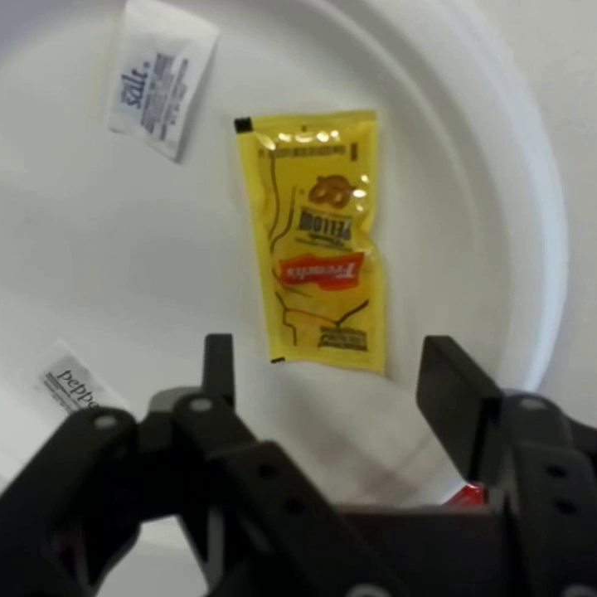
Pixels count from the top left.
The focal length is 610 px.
> please estimate depth for the sachet
a. 0.173 m b. 0.823 m c. 1.794 m d. 0.377 m
a
> The sachet less wide than 0.057 m?
a. No b. Yes
b
